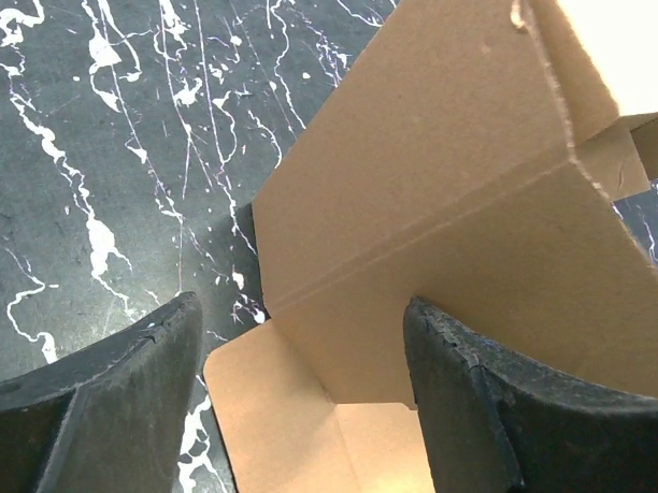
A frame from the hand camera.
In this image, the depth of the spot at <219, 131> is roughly 262 mm.
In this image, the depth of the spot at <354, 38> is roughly 334 mm.
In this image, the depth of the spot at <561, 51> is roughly 97 mm.
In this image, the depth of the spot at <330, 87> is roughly 309 mm.
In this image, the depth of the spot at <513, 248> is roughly 113 mm.
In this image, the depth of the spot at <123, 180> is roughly 228 mm.
